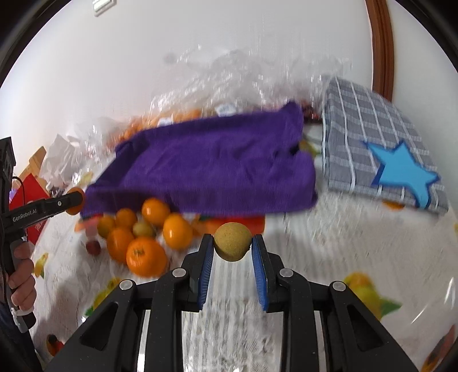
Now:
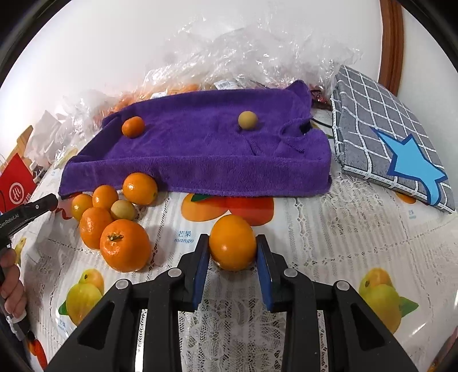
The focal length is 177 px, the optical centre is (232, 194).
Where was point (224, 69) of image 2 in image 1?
[223, 95]
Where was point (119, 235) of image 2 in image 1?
[142, 249]
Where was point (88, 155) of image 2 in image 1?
[106, 180]
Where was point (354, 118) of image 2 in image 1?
[344, 131]
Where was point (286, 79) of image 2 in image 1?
[280, 98]
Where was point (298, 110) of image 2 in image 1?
[290, 131]
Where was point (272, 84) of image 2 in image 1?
[268, 105]
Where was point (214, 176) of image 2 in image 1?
[215, 201]
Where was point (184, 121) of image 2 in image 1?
[189, 147]
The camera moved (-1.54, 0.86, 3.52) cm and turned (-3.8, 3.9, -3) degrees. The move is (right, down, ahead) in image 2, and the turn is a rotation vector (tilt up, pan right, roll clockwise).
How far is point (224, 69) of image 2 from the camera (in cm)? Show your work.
Same point in image 1: (223, 95)
Lens distortion: too large to triangulate
Depth ≈ 30.8 cm
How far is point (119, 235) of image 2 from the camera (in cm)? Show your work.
Same point in image 1: (142, 249)
Lens distortion: too large to triangulate
Depth ≈ 10.2 cm
